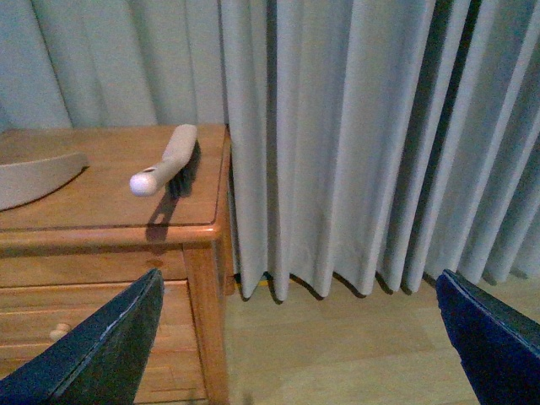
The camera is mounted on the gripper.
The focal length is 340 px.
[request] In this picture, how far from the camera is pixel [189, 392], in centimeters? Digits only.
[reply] 63.3
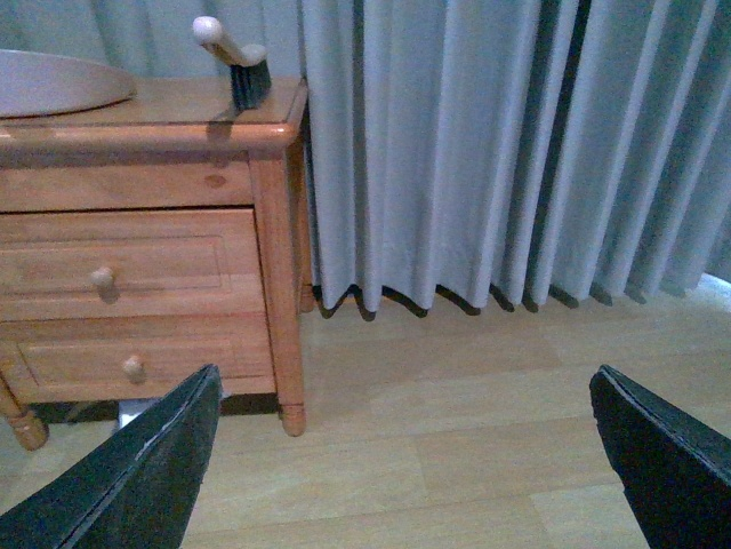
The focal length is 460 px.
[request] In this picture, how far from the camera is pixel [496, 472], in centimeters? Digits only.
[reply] 72.7
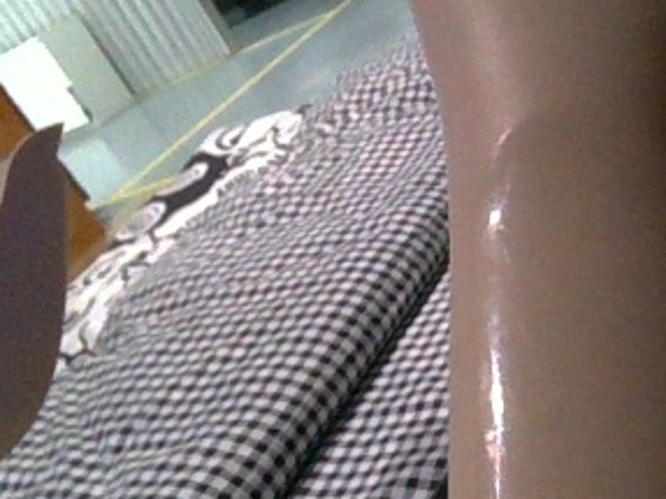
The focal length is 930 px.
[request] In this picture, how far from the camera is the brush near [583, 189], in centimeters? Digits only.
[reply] 7.1
